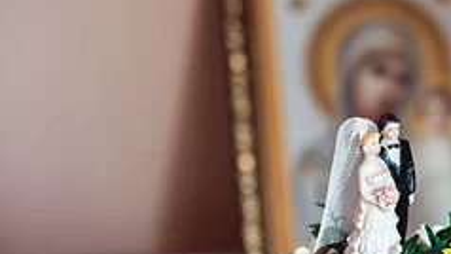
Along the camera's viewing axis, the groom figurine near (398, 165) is one hundred nine centimetres out.
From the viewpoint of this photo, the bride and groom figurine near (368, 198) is one hundred nine centimetres away.
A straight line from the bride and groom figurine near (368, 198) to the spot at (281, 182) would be seventy-six centimetres long.
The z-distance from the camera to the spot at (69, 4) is one hundred eighty-three centimetres.
